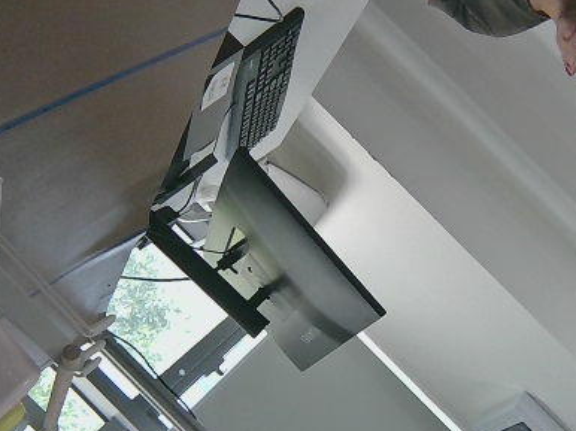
[request] Estimate the camera's range to the surface at 434,169. Use m.
[reply] Looks like 2.41 m.
[request] What's the distance from my viewpoint to the surface at 370,145, in m?
[reply] I'd say 2.38 m.
[request] From the camera, how far is the surface at 488,343, in m?
[reply] The camera is 2.45 m from the surface at 488,343.
[request] Can you measure the surface at 21,46 to the surface at 434,169, in m?
[reply] Somewhere around 2.02 m.
[request] Does the camera see the surface at 229,127 at a greater distance than the surface at 21,46?
[reply] yep
[request] The surface at 440,214 nearer to the lens than the surface at 314,346?
[reply] nope
